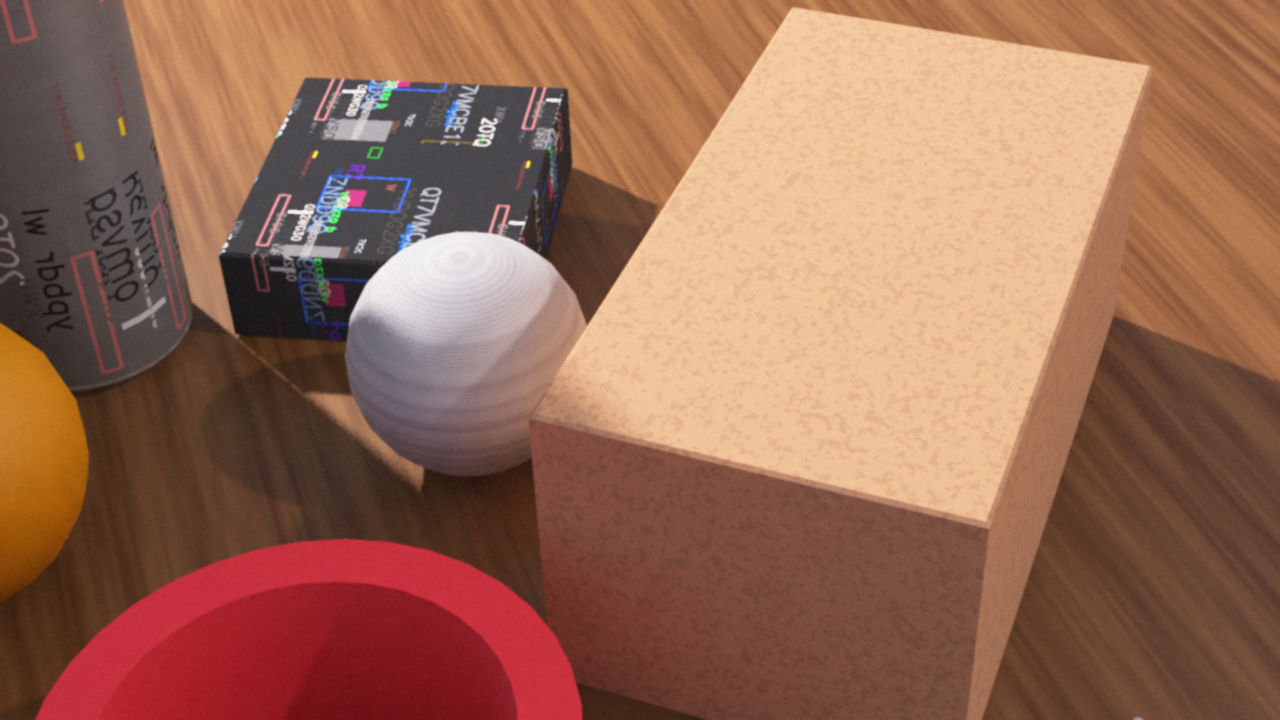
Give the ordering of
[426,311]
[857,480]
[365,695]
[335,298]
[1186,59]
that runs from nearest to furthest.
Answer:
1. [857,480]
2. [365,695]
3. [426,311]
4. [335,298]
5. [1186,59]

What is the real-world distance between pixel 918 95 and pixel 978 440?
4.63 inches

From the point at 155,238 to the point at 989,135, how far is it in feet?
0.67

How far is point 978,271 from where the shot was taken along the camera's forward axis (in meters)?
0.40

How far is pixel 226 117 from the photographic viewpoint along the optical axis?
0.59 m

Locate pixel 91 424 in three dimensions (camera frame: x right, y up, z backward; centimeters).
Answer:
(-13.6, -1.6, -48.5)

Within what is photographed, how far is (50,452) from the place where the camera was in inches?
16.29

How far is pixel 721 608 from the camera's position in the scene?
0.38m

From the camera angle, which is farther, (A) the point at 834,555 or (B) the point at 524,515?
(B) the point at 524,515

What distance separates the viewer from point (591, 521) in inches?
15.00

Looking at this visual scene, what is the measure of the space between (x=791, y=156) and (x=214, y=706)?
0.556 feet

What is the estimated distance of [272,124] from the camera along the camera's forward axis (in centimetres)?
58.7

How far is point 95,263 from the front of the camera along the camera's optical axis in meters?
0.47

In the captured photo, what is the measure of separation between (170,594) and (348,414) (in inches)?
4.60

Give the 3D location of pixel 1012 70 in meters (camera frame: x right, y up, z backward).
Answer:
(0.087, 0.068, -0.457)

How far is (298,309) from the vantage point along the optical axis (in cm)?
50.1

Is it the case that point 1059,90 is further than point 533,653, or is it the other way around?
point 1059,90
